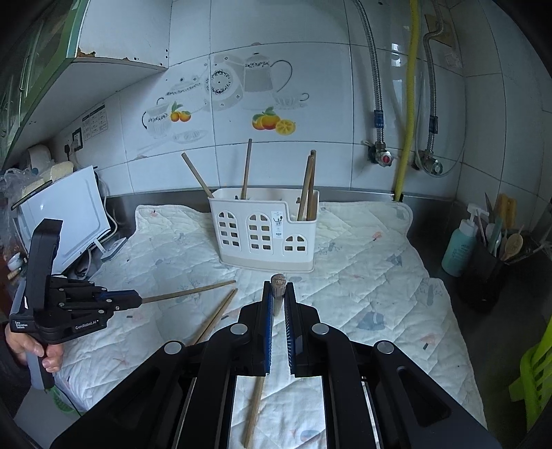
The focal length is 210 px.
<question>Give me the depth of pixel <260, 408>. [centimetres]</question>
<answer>about 18 centimetres</answer>
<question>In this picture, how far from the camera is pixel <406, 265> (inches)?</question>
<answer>about 15 inches</answer>
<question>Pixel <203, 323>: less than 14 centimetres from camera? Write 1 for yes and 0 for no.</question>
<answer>0</answer>
